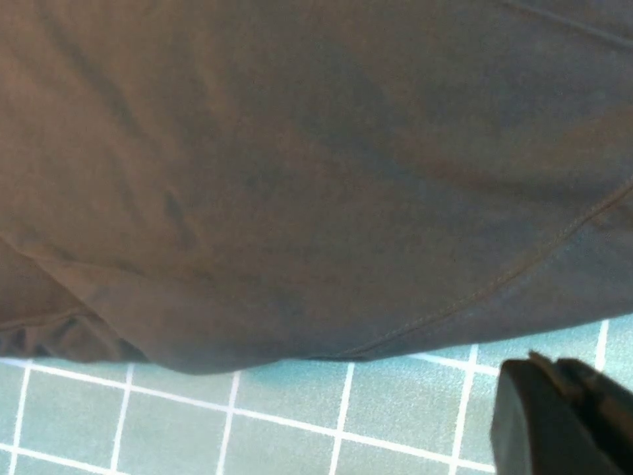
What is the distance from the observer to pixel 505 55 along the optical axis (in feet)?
0.795

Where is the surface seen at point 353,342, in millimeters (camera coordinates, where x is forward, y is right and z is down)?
(249, 15, 44)

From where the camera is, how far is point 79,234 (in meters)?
0.268

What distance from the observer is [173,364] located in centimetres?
26.1

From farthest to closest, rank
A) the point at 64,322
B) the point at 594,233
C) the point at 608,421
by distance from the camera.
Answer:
the point at 64,322 → the point at 594,233 → the point at 608,421

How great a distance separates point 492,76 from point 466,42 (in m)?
0.018

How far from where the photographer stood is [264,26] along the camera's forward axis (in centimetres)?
25.8

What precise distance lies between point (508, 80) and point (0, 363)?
25.3 centimetres

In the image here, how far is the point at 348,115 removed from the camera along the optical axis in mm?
251

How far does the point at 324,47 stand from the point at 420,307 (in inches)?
4.58

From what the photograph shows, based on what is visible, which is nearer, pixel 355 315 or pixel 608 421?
pixel 608 421

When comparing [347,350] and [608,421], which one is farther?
[347,350]

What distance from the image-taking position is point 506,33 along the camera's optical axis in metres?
0.242

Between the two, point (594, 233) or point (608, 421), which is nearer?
point (608, 421)

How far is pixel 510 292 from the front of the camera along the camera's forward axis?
0.788 ft

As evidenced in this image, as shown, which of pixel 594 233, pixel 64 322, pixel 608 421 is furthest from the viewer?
pixel 64 322

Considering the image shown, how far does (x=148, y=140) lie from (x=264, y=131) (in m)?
0.052

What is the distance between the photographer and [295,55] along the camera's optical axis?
10.06 inches

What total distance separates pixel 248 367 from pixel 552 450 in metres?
0.186

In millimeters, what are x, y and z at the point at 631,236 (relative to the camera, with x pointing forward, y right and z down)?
(234, 123, 0)

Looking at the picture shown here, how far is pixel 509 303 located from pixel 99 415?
7.22 inches

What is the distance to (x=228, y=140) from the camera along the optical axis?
0.259m

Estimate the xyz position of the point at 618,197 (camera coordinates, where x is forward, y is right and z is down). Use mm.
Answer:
(235, 118, -16)
